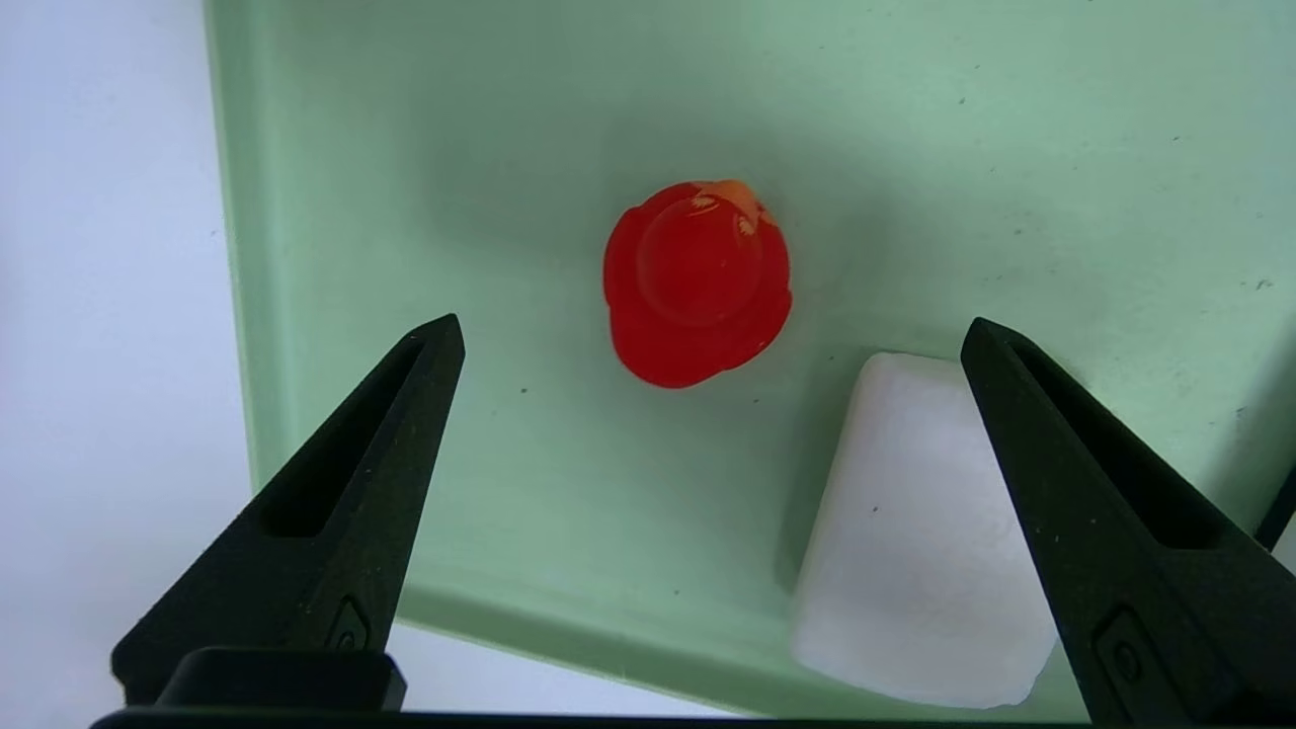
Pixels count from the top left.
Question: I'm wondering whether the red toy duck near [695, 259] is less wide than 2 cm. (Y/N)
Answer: N

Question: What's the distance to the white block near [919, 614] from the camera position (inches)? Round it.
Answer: ~6 in

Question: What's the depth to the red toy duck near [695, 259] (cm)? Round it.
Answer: ~14 cm

